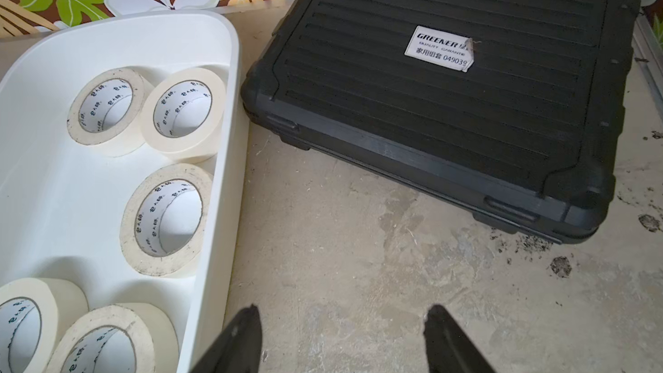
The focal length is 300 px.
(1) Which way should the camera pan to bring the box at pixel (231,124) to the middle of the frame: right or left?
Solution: Left.
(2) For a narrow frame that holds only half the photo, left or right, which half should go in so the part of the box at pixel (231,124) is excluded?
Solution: Right.
